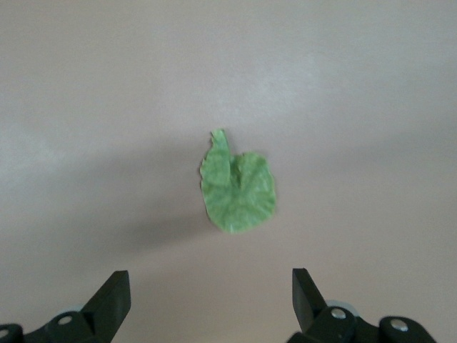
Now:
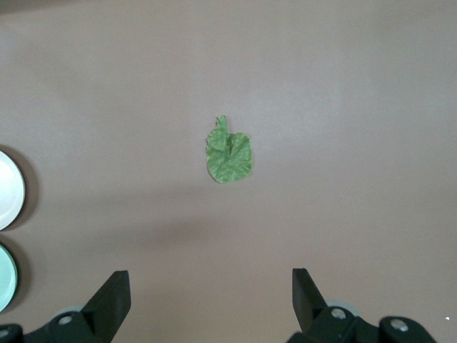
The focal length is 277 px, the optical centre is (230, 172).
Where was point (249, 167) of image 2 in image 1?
[272, 202]
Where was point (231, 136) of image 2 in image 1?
[237, 159]
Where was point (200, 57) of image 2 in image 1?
[164, 37]
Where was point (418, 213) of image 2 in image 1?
out of view
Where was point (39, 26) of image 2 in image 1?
out of view
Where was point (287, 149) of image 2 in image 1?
[327, 165]
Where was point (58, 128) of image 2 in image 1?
out of view
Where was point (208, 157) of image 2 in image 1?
[205, 198]
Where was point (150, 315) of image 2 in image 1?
out of view
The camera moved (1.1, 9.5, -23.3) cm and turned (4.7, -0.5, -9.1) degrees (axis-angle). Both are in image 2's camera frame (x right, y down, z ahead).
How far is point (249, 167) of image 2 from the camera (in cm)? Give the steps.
Match in image 1: (272, 202)
Lens distortion: small
Corrected for the turn = (272, 202) rotated by (-4.7, 0.5, 9.1) degrees = (268, 232)
Parallax in y = 232 - 167 = 65 px
Pixels from centre = 232 - 172 = 60 px
Depth = (focal length * move down - pixels from centre * move ahead) / parallax = (277 * 9.5 - 60 * (-23.3)) / 65 = (2631.5 - (-1398)) / 65 = 4029.5 / 65 = 62.0 cm
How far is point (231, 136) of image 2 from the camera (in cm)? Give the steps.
Match in image 1: (237, 159)
Lens distortion: small
Corrected for the turn = (237, 159) rotated by (-4.7, 0.5, 9.1) degrees = (240, 183)
Parallax in y = 183 - 136 = 47 px
Pixels from centre = 183 - 172 = 11 px
Depth = (focal length * move down - pixels from centre * move ahead) / parallax = (277 * 9.5 - 11 * (-23.3)) / 47 = (2631.5 - (-256.3)) / 47 = 2887.8 / 47 = 61.4 cm
